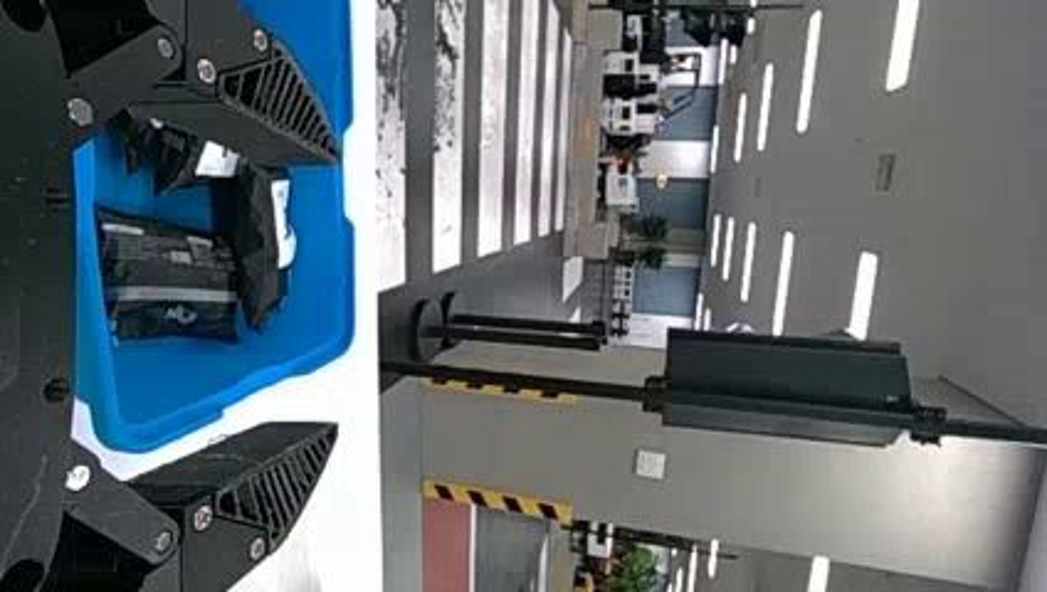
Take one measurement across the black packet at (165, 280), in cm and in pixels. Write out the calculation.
True span ≈ 7.7 cm
Opposite edges: (165, 337), (167, 224)
Apparent span = √((167 − 165)² + (337 − 224)²) = 113 px
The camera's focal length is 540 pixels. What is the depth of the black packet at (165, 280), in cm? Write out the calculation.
Depth = focal length × true span / apparent span = 540 × 7.7 / 113 = 36.8 cm
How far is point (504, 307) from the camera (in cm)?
421.6
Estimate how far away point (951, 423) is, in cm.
150.2
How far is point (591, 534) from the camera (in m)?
8.748
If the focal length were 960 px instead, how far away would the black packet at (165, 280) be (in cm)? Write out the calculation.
Depth = focal length × true span / apparent span = 960 × 7.7 / 113 = 65.4 cm
